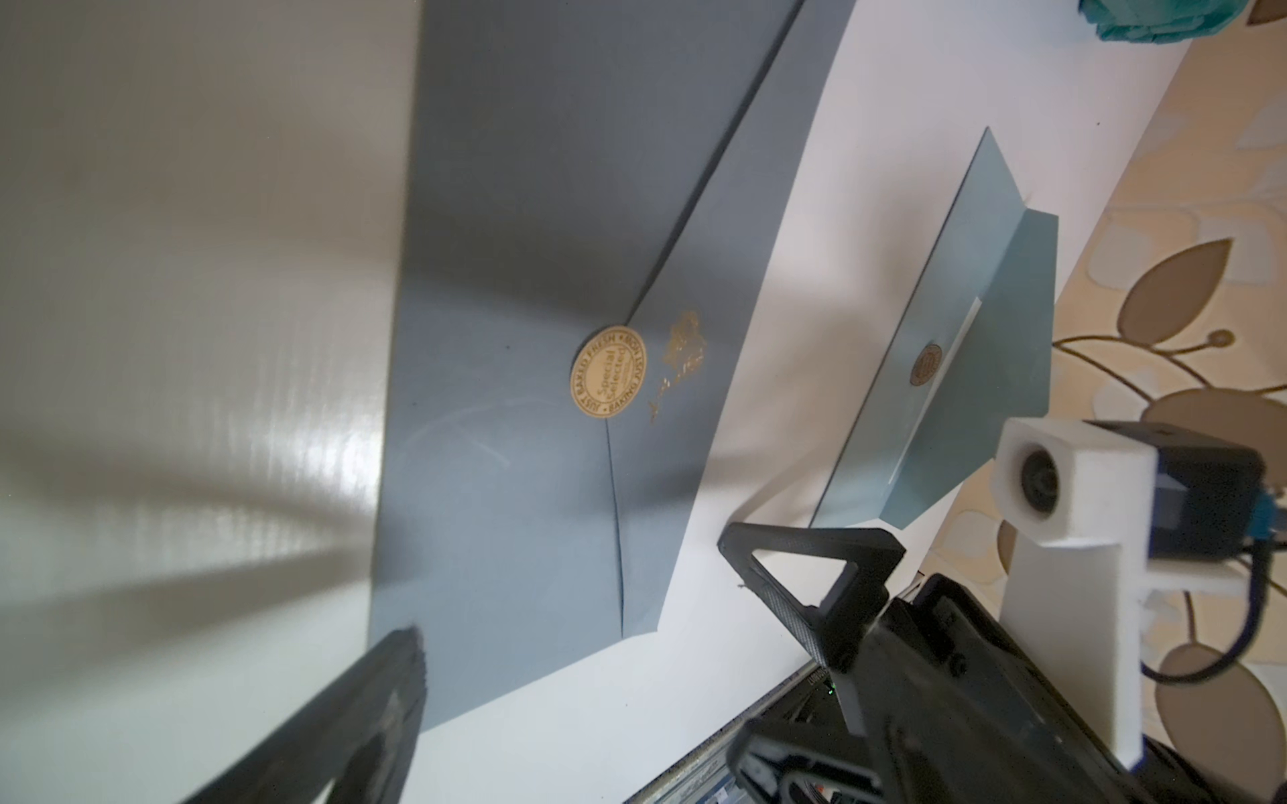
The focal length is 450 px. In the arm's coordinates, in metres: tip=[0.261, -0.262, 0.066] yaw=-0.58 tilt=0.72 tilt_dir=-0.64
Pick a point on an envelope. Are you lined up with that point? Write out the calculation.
Envelope: at (610, 132)
Spot straight below the gripper: (521, 514)
Offset right in the image ≈ 0.034 m
Offset up in the image ≈ 0.090 m
Image right, in the arm's axes = (cos(yaw), sin(yaw)) = (cos(-0.58), sin(-0.58)) = (0.836, -0.548)
Image up, in the arm's axes = (-sin(yaw), cos(yaw)) = (0.548, 0.836)
Move = offset right * image right + offset up * image up = 0.034 * (0.836, -0.548) + 0.090 * (0.548, 0.836) = (0.078, 0.057) m
New position = tip + move = (0.261, -0.262) + (0.078, 0.057) = (0.339, -0.205) m
Length of the move = sqrt(0.078^2 + 0.057^2) = 0.097 m
Lined up (within 0.02 m)? 0.097 >= 0.02, so no
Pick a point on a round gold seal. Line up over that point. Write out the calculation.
Round gold seal: at (610, 366)
Spot straight below the gripper: (521, 514)
Offset right in the image ≈ 0.032 m
Offset up in the image ≈ 0.035 m
Image right, in the arm's axes = (cos(yaw), sin(yaw)) = (cos(-0.58), sin(-0.58)) = (0.836, -0.548)
Image up, in the arm's axes = (-sin(yaw), cos(yaw)) = (0.548, 0.836)
Move = offset right * image right + offset up * image up = 0.032 * (0.836, -0.548) + 0.035 * (0.548, 0.836) = (0.046, 0.012) m
New position = tip + move = (0.261, -0.262) + (0.046, 0.012) = (0.307, -0.250) m
Length of the move = sqrt(0.046^2 + 0.012^2) = 0.048 m
Lined up before moving (within 0.02 m)? 0.048 >= 0.02, so no
